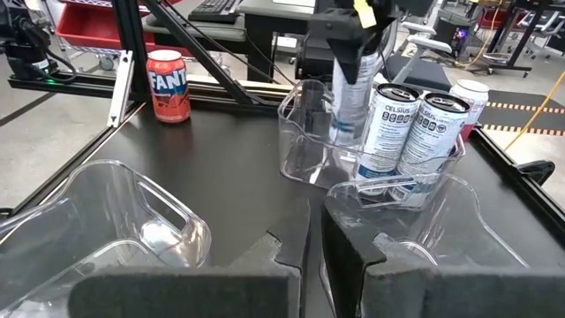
How much more must the gripper move forward for its fingers to be level with the slim white soda can near (346, 84)? -> 31.0 centimetres
so is the slim white soda can near (346, 84) left of the tool tip or what
Answer yes or no. -> no
Before grasping, in my camera's picture, do I need to go up or down to point straight at the slim white soda can near (346, 84)? -> up
